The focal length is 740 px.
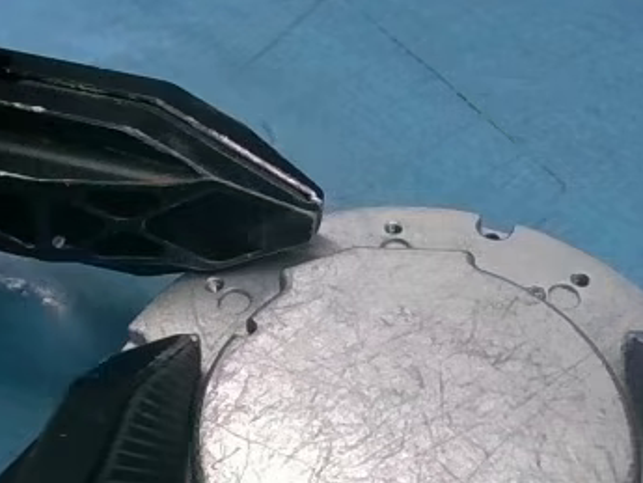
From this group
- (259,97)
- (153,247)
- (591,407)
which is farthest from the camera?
(259,97)

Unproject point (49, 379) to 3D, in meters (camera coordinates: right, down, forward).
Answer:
(-0.051, 0.026, 0.137)

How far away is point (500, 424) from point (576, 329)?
0.80 inches

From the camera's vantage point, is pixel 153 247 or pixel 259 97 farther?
pixel 259 97

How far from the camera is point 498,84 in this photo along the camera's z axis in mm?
205

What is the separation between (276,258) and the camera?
0.379 feet

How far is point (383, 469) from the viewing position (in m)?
0.089

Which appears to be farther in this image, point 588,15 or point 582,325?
point 588,15

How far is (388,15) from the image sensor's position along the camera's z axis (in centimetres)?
22.8

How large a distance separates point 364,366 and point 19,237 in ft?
0.188

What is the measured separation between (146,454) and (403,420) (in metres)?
0.033

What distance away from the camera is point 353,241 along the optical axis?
12.0 centimetres

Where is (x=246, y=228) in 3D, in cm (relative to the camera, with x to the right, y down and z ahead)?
(-1.1, -0.2, 11.3)

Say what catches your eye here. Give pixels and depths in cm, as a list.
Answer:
- lid (401, 444): 9.1 cm

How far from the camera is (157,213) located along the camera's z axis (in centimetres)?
11.1

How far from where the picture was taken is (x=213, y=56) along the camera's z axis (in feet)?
0.699

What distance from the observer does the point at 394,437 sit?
9.2cm

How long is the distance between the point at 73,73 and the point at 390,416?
0.235 feet
